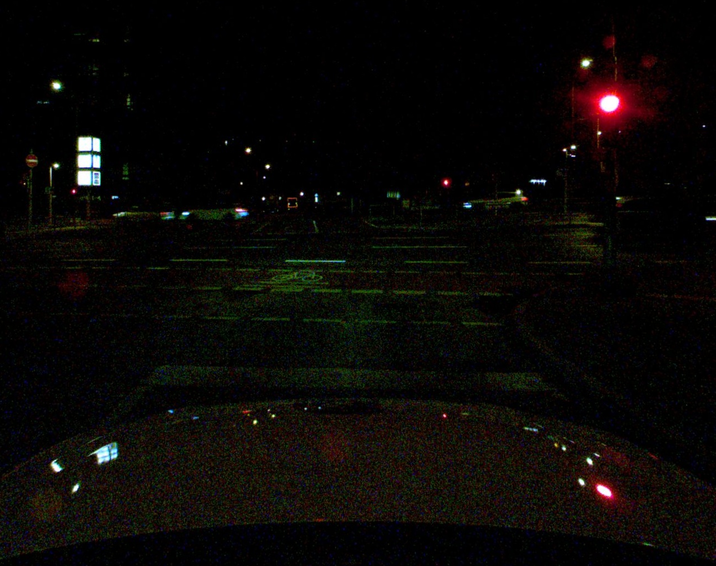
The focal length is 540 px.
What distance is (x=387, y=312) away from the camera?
24.8 ft

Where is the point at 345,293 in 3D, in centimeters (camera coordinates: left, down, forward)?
(22, 17, 893)

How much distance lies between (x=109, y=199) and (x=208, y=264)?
46.6 meters

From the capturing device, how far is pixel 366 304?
8097mm

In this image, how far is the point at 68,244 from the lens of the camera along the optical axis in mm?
20217

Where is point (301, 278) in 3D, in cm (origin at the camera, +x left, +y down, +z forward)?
(112, -9, 1053)

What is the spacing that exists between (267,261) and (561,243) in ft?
31.4

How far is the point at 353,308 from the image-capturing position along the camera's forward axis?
7822mm

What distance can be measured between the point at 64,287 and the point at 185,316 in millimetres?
3721

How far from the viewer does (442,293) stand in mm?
9044

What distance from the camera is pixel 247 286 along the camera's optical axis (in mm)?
9523

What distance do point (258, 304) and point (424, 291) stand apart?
2.91 meters

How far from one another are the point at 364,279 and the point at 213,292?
9.62 ft

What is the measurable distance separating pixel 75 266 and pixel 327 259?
6.00 metres

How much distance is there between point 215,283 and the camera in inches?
385

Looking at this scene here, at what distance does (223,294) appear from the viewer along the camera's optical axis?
8898 mm

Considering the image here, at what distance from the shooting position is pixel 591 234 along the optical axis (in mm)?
19454

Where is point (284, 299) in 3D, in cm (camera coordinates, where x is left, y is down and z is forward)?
(115, 25, 844)
